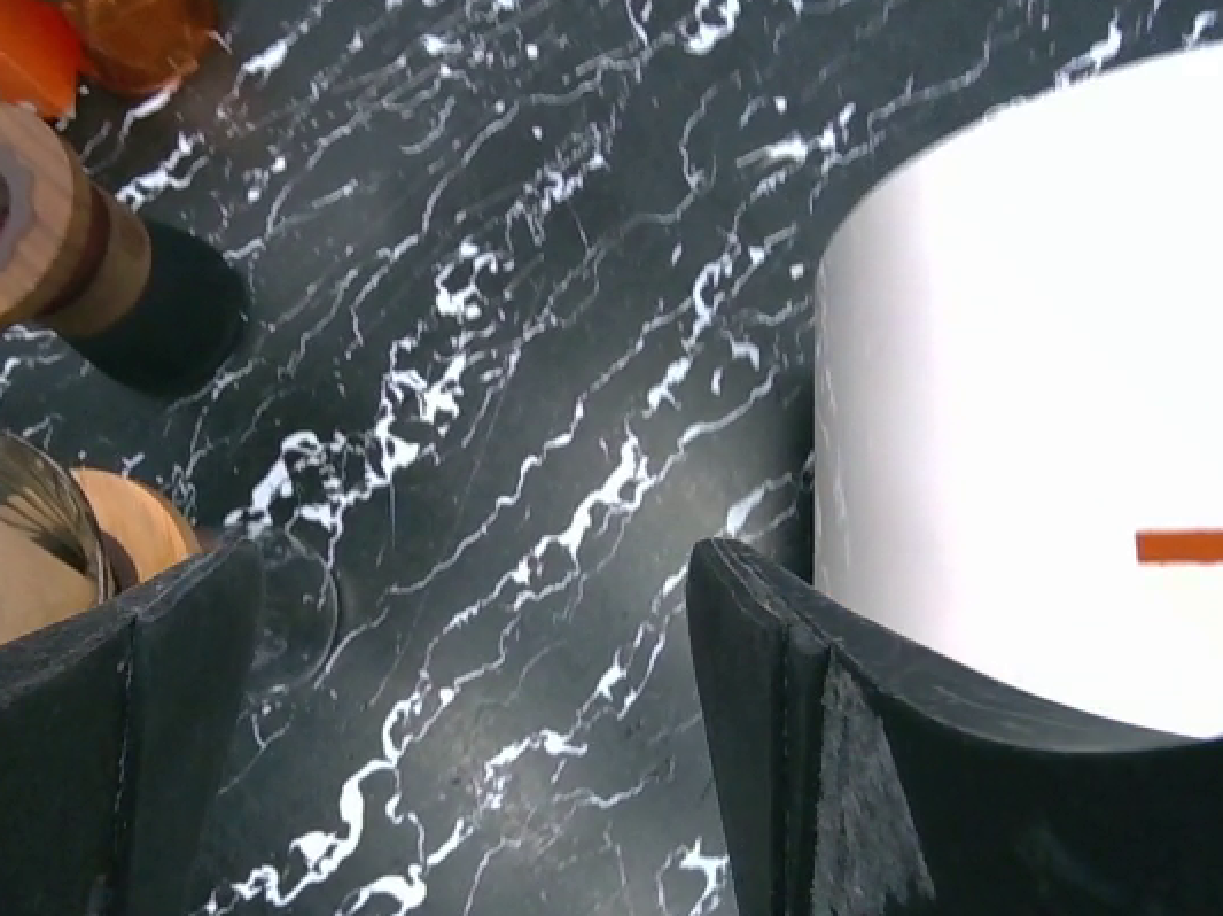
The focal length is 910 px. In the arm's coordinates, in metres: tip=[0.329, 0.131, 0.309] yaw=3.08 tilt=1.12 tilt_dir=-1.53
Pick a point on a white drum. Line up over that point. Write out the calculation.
White drum: pixel (1026, 421)
Going straight down, the gripper lands at: (611, 627)
Gap right in the picture ≈ 0.112 m
Gap up in the picture ≈ 0.035 m
Picture right, in the arm's axes = (cos(yaw), sin(yaw)) = (cos(3.08), sin(3.08)) = (-0.998, 0.062)
Picture up, in the arm's axes = (-sin(yaw), cos(yaw)) = (-0.062, -0.998)
Move = gap right * picture right + gap up * picture up = 0.112 * (-0.998, 0.062) + 0.035 * (-0.062, -0.998) = (-0.114, -0.028) m
Target = tip + move = (0.329, 0.131) + (-0.114, -0.028) = (0.215, 0.103) m
Distance to move = sqrt((-0.114)^2 + (-0.028)^2) = 0.117 m
Lined up already (within 0.02 m)? 0.117 >= 0.02, so no
